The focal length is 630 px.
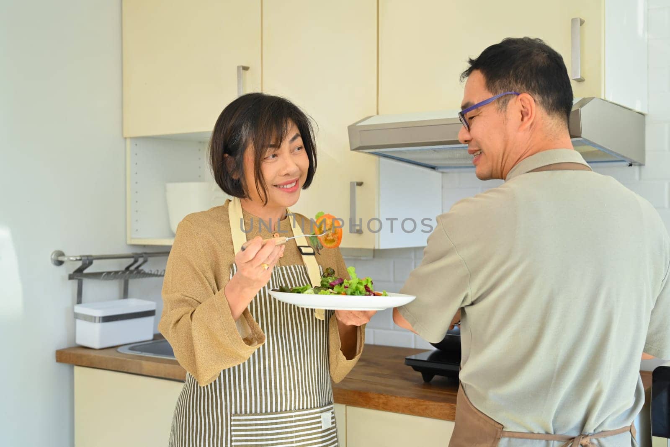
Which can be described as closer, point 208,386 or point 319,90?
point 208,386

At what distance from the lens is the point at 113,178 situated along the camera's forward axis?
2588 mm

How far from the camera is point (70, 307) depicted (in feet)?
7.94

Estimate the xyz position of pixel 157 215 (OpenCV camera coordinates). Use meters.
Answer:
(-0.77, -0.04, 2.73)

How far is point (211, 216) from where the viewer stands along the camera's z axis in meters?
1.47

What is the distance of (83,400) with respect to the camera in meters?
2.34

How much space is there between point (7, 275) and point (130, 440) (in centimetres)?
72

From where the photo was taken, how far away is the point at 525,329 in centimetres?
104

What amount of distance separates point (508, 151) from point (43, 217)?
1791mm

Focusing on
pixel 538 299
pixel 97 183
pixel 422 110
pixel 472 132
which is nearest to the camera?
pixel 538 299

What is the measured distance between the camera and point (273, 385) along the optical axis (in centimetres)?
141

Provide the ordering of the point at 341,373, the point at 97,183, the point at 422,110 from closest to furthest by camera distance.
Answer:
the point at 341,373
the point at 422,110
the point at 97,183

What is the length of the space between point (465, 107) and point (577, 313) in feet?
1.48

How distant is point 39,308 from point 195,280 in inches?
49.3

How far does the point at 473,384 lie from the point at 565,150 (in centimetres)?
45

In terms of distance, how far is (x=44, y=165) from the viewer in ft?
7.59

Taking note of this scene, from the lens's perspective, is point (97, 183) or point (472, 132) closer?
point (472, 132)

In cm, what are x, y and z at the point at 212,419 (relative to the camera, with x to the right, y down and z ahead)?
(-27, 43, 139)

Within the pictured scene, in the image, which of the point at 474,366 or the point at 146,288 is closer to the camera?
the point at 474,366

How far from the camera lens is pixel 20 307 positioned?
2.24 m

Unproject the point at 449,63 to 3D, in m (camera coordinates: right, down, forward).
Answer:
(0.33, -0.47, 1.84)

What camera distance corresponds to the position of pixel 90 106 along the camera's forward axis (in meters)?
2.49

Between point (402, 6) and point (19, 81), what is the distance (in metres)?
1.37
